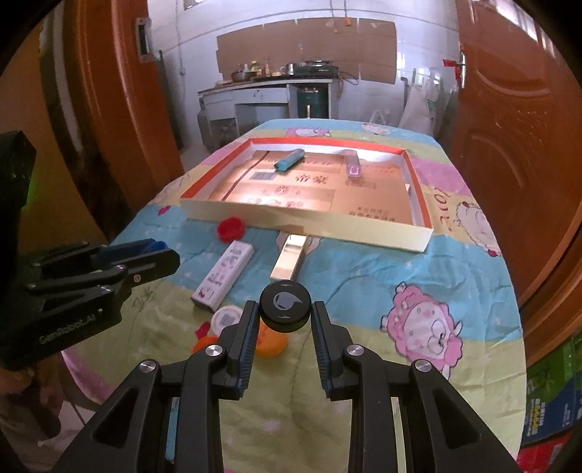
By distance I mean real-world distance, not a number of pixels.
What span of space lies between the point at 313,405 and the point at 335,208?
21.3 centimetres

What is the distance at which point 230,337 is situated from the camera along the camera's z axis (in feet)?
0.299

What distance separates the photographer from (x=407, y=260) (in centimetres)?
19.8

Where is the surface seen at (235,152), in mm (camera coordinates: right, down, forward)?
(-92, -173, 370)

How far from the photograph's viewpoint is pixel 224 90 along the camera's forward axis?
1.515 meters

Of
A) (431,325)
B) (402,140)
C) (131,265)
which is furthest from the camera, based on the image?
(402,140)

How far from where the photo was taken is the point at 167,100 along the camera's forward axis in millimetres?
2014

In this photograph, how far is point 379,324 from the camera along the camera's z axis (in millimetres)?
160

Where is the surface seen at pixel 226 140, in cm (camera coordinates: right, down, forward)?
(-60.3, -107.7, 199.3)

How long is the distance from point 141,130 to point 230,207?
23.5cm

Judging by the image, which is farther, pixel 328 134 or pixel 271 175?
pixel 328 134

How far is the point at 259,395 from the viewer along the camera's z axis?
13.1cm

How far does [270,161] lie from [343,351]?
0.366m

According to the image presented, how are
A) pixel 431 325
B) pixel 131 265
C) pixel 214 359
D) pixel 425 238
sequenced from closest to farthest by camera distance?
pixel 214 359 < pixel 131 265 < pixel 431 325 < pixel 425 238

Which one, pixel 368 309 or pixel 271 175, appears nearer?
pixel 368 309

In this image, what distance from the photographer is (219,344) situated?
0.282 ft

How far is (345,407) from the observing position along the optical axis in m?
0.119

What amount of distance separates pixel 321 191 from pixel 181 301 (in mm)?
216

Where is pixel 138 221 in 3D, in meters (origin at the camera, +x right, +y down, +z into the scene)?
(-0.231, -0.044, 0.294)

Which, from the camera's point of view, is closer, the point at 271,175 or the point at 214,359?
the point at 214,359

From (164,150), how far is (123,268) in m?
0.327

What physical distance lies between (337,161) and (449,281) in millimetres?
272

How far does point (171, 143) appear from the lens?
13.72 inches
